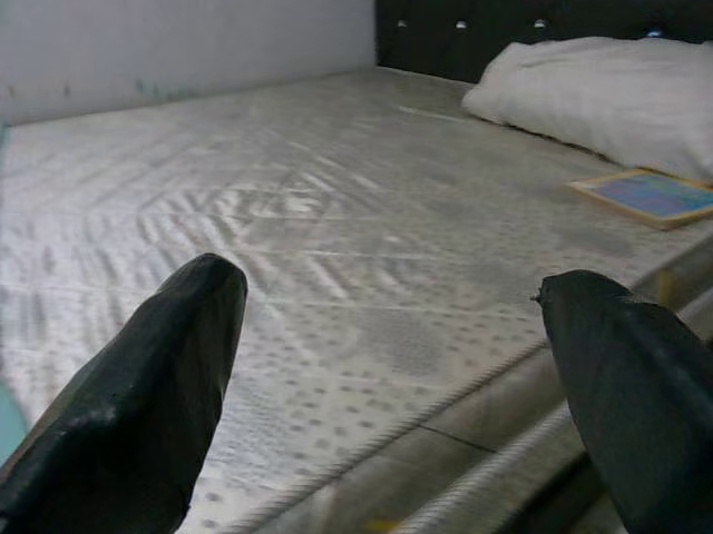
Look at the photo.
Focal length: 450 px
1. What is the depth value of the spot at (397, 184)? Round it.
around 73 cm
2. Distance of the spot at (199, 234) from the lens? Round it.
around 62 cm
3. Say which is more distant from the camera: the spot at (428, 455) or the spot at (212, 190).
the spot at (212, 190)
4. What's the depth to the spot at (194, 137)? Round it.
around 103 cm
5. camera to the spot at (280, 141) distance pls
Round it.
around 96 cm
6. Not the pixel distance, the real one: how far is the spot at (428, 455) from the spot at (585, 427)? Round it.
around 28 cm
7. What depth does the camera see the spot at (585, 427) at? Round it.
around 9 cm
